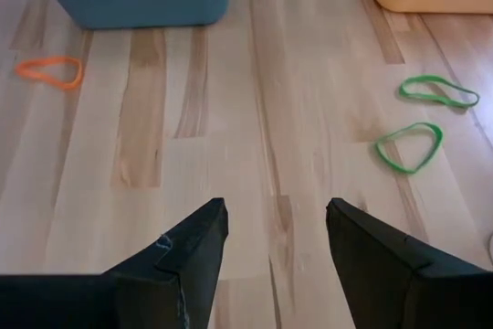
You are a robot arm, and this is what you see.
Q: To grab the tan strip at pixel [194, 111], should the operator jog the gripper to the left or right, as seen in the camera image?
A: left
Q: If the gripper must avoid moving toward the tan strip, should it shift left or right in the camera image?
A: right
